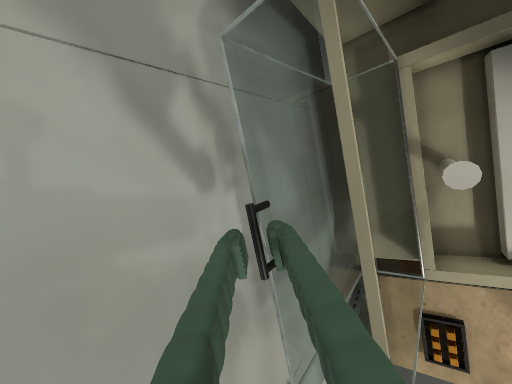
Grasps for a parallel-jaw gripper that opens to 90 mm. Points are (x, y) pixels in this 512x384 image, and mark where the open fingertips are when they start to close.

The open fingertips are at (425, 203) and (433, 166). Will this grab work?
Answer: No

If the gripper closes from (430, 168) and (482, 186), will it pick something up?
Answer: Yes

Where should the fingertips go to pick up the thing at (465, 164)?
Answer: [[439, 186], [479, 158]]

